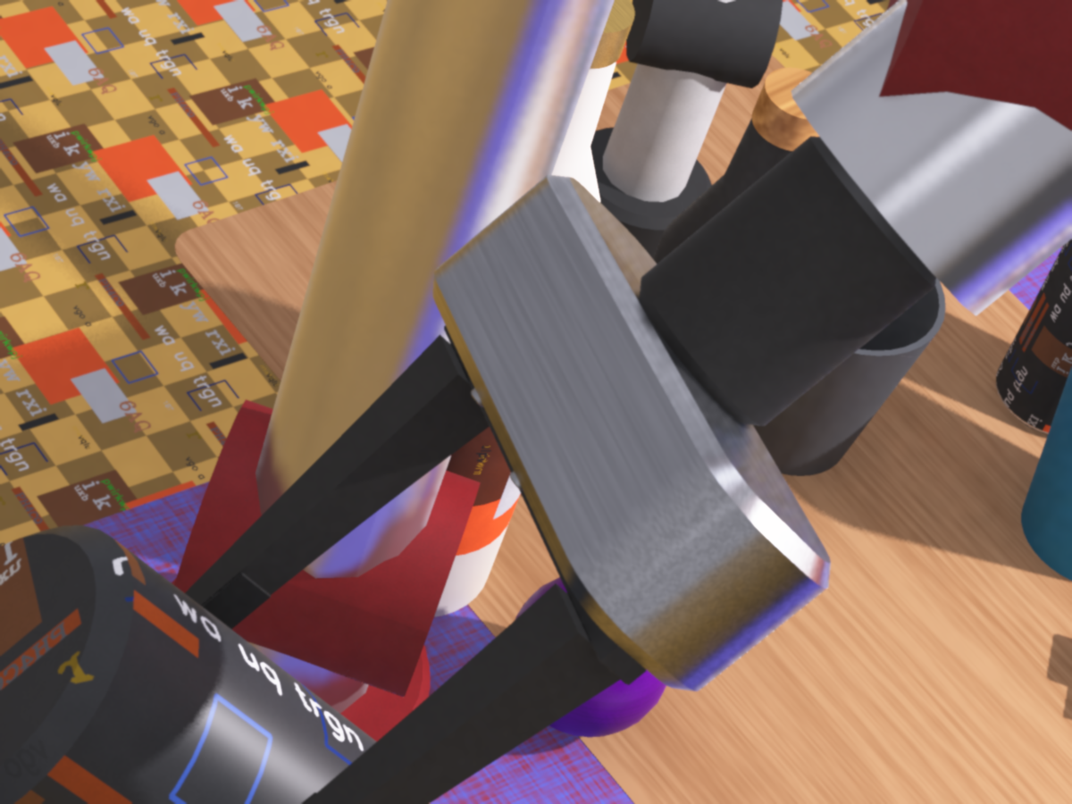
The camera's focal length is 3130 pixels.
Would point [41, 154] be more than 4.7 meters from the camera in this shot? no
Quick one: depth of point [345, 120]? Round it. about 2.4 meters
In terms of distance from the camera, does point [211, 453] exceed point [550, 571]? yes
How much distance separates the camera from point [884, 3]? Round it. about 2.7 meters
